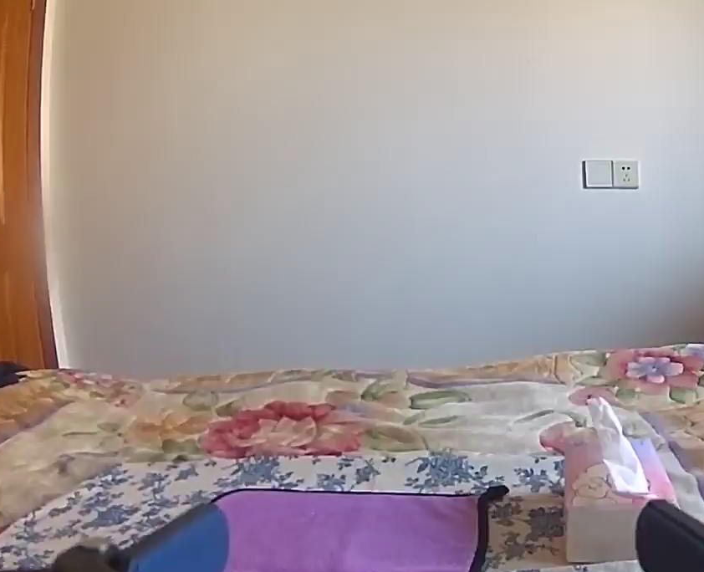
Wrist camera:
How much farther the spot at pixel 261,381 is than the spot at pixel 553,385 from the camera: 0.159 m.
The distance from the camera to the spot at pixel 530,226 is 1.721 m.
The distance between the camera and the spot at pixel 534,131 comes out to 1.694 m.
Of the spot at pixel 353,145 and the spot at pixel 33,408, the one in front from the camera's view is the spot at pixel 33,408.
